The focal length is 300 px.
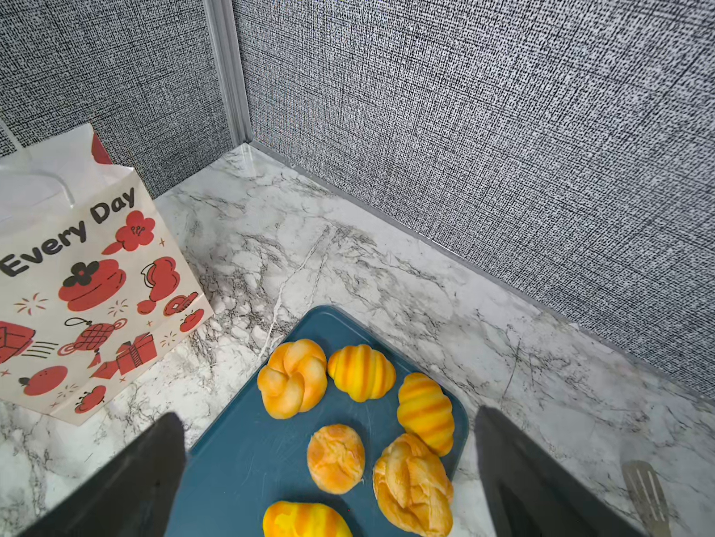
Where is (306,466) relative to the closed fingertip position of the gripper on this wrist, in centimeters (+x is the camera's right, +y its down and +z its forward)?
(-5.5, 17.7, 27.2)

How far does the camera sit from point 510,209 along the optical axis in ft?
1.707

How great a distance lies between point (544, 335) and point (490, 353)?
0.102 meters

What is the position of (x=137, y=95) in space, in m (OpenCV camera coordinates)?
(-0.422, -0.307, 0.527)

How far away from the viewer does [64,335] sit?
0.276 meters

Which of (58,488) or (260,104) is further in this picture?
(260,104)

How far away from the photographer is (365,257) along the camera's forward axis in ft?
1.877

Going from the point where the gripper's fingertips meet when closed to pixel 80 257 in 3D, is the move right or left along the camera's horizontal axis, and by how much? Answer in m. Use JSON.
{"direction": "left", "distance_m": 0.244}

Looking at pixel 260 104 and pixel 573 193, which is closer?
pixel 573 193

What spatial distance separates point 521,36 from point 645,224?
0.283 metres

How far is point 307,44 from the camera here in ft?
1.787

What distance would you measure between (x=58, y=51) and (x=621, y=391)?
975mm

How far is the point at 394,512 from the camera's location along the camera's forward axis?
32.2 cm

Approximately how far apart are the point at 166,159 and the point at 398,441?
0.676m

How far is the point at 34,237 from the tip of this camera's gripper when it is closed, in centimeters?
28.5

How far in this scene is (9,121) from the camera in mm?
392

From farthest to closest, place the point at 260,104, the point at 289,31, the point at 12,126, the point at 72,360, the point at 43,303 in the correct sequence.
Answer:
the point at 260,104
the point at 289,31
the point at 12,126
the point at 72,360
the point at 43,303

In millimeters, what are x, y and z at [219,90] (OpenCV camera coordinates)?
(-330, -395, 674)

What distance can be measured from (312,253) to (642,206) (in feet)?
1.572

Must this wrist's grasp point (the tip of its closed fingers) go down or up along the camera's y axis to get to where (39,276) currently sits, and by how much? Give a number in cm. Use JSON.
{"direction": "up", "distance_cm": 4.1}

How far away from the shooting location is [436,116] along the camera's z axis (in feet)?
1.629

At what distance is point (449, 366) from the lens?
47.5cm

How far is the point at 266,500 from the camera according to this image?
0.345 m

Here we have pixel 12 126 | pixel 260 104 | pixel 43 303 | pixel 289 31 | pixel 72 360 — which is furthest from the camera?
pixel 260 104

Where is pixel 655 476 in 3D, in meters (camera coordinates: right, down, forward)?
(0.372, 0.243, 0.424)

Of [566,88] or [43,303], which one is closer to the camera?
[43,303]

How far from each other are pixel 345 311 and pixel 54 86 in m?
0.568
